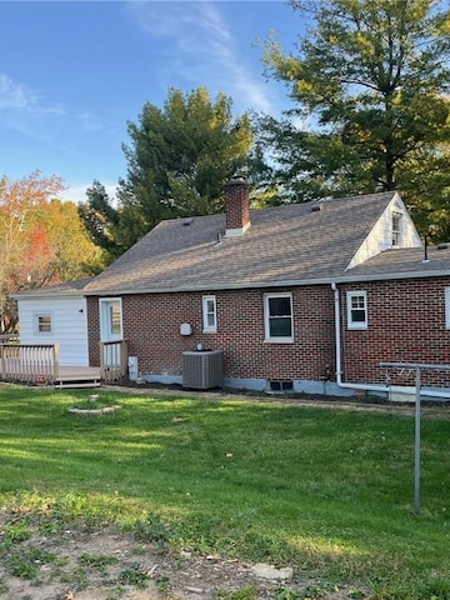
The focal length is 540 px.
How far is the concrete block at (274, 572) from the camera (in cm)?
376.8
